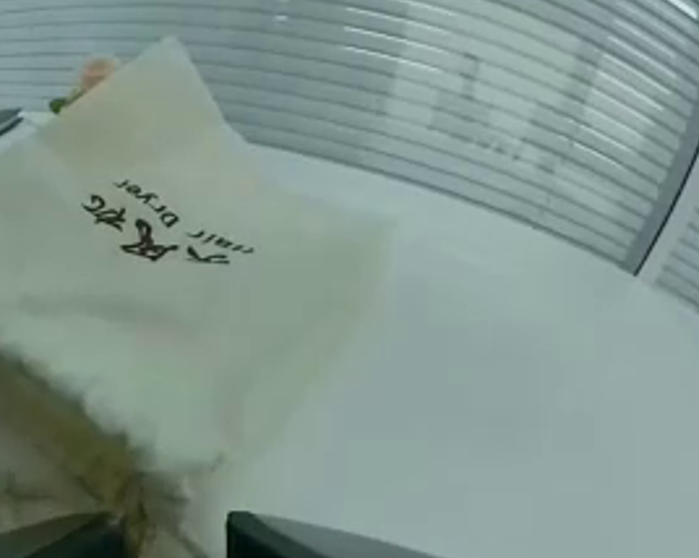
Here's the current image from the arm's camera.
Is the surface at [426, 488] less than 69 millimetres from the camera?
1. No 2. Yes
1. No
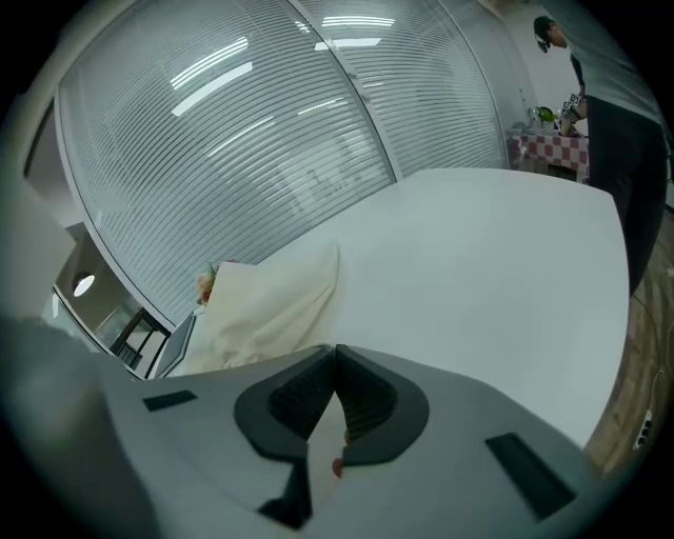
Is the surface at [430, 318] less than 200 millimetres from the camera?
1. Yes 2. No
1. Yes
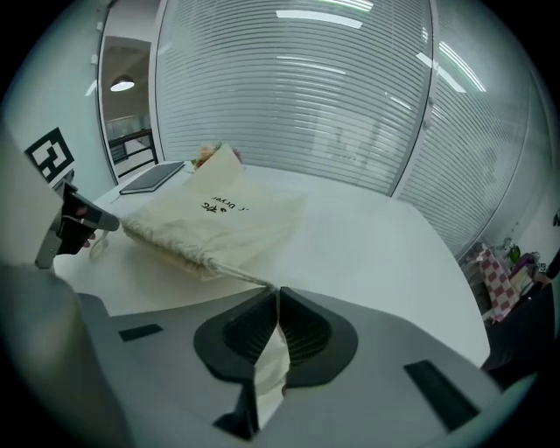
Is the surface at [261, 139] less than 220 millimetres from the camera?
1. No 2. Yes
1. No
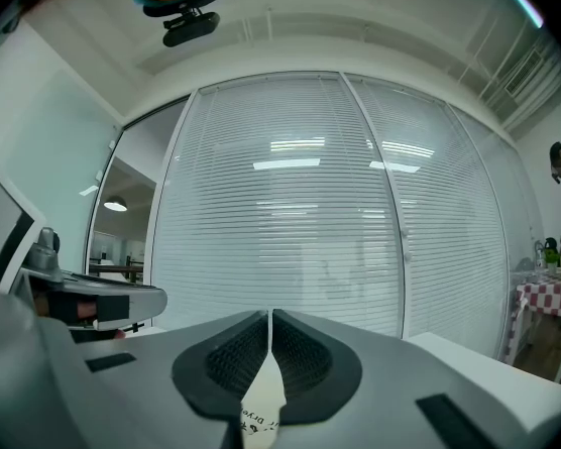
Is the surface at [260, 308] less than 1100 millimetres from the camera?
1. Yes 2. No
1. Yes
